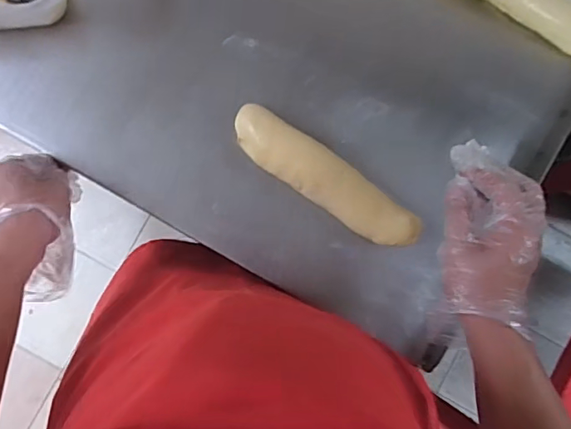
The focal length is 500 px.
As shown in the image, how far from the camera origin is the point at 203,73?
547 mm

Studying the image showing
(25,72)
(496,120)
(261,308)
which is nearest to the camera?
(261,308)

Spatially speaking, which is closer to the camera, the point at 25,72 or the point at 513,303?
the point at 513,303

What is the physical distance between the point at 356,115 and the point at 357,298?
21.0cm

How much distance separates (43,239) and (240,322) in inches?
8.39

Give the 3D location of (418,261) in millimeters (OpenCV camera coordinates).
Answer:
(149, 53, 570)

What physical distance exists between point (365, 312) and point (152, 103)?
33.5 centimetres

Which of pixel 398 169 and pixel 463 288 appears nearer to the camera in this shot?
pixel 463 288

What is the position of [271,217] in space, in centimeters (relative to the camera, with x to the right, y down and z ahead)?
(-1.7, 0.3, 56.9)

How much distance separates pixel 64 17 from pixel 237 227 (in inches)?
11.66

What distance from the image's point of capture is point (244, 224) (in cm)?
55.7

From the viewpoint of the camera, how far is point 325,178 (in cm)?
52.4

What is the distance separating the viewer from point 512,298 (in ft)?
1.381

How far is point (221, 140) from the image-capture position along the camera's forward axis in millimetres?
556

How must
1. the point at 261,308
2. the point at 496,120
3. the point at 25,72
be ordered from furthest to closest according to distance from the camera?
the point at 496,120, the point at 25,72, the point at 261,308

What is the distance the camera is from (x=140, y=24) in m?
0.539

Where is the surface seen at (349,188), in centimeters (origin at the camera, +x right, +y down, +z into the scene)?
(6.7, -2.8, 53.0)

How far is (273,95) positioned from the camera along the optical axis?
1.847 ft

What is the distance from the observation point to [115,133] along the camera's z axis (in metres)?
0.539

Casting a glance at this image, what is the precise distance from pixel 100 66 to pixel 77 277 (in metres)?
0.947

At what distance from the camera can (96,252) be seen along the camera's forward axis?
4.460 ft

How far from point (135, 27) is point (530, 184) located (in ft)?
1.415

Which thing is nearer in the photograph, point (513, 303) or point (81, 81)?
point (513, 303)
